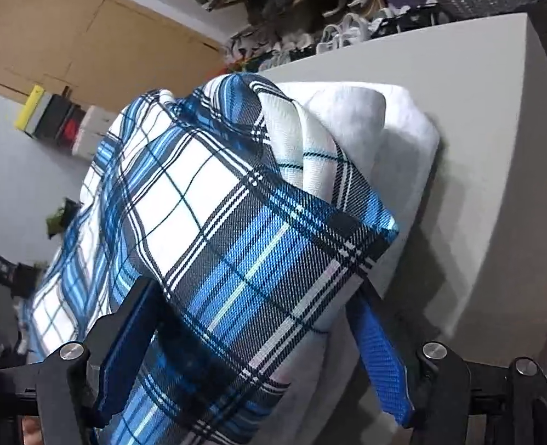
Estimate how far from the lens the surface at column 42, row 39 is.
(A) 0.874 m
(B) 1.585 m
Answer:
(B)
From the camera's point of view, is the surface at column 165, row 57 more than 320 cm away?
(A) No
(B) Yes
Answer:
(A)
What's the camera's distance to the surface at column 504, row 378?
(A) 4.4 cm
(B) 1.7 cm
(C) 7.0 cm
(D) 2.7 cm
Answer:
(C)
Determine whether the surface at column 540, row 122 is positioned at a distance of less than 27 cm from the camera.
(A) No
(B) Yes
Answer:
(B)
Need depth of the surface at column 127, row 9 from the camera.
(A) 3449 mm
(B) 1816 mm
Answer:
(B)
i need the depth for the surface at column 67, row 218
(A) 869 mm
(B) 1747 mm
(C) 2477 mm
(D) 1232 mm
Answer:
(B)
